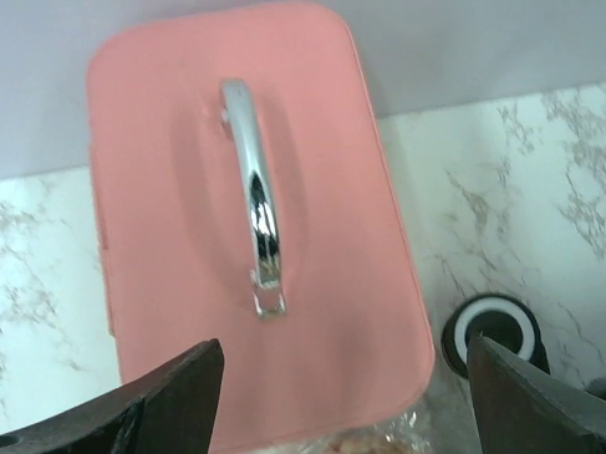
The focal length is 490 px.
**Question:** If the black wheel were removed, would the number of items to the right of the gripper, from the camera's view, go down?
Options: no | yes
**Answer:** yes

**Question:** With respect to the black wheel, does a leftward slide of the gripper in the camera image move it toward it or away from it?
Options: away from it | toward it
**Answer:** away from it

